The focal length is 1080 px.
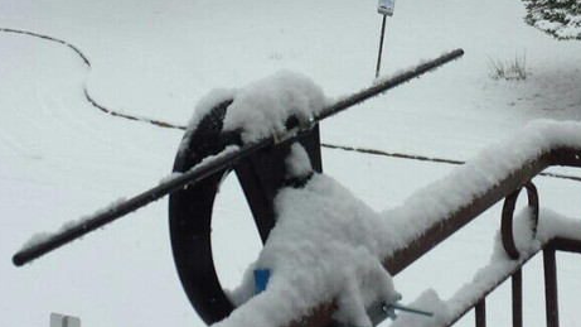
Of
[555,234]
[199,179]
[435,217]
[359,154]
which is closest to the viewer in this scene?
[199,179]

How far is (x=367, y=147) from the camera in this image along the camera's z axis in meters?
15.2

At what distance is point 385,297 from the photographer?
164 cm

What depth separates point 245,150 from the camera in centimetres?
152

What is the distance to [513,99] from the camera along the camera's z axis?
1763cm

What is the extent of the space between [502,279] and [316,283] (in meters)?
0.88

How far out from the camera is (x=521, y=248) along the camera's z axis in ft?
7.97

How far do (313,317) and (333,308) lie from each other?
0.06 m

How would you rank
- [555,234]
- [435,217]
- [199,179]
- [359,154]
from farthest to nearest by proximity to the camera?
[359,154], [555,234], [435,217], [199,179]

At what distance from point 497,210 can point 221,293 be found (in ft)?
39.2

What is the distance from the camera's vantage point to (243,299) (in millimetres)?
1662

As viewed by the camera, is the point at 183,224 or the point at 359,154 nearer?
the point at 183,224

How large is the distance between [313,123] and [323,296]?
11.2 inches

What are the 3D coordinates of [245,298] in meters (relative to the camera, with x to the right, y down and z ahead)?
(-0.07, 0.21, 1.66)

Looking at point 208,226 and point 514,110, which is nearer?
point 208,226

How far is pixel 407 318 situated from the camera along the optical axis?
198cm

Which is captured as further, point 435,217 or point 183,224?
point 435,217

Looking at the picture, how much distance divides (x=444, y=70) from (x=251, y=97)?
716 inches

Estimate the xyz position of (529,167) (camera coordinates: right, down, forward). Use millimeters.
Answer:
(502, 8, 2278)

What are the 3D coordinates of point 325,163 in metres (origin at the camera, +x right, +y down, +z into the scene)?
(0.47, 0.00, 14.34)

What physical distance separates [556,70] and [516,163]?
1746cm

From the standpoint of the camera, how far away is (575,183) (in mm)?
13579

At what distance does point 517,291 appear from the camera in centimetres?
236
